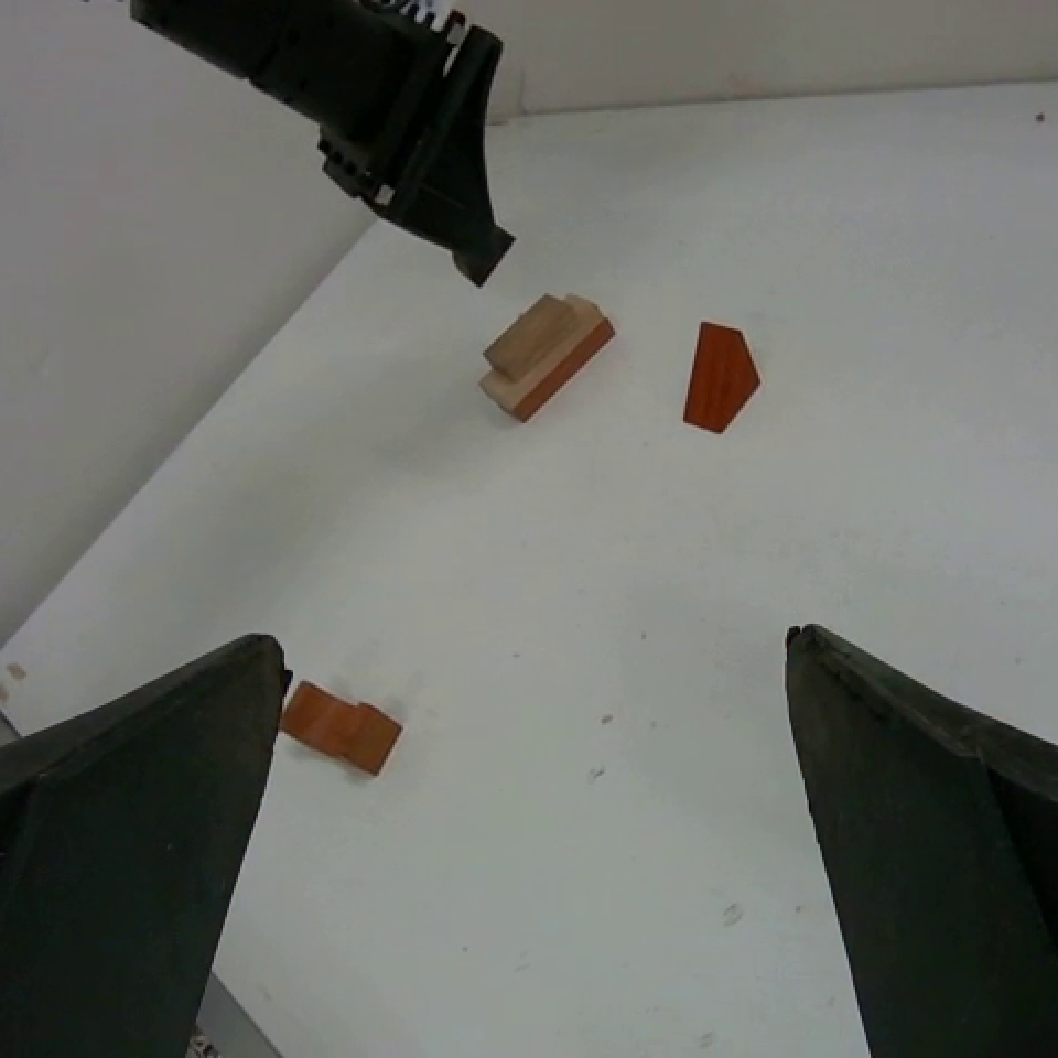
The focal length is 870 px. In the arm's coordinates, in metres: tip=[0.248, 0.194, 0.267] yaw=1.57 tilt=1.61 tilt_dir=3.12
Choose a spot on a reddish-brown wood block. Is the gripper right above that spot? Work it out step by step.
Reddish-brown wood block: at (721, 375)
Spot straight below the gripper: (841, 999)
Error right in the image ≈ 0.011 m, after correcting for the viewing angle (in raw pixels, the point is left of the landing spot)
Error up in the image ≈ 0.308 m
Image right, in the arm's axes = (cos(yaw), sin(yaw)) = (cos(1.57), sin(1.57)) = (0.001, 1.000)
Image up, in the arm's axes = (-sin(yaw), cos(yaw)) = (-1.000, 0.001)
Move = error right × image right + error up × image up = 0.011 × (0.001, 1.000) + 0.308 × (-1.000, 0.001) = (-0.308, 0.011) m
New position = tip + move = (0.248, 0.194) + (-0.308, 0.011) = (-0.060, 0.205) m
Length of the move = √((-0.308)² + 0.011²) = 0.308 m
Lined up (within 0.02 m)? 0.308 ≥ 0.02, so no
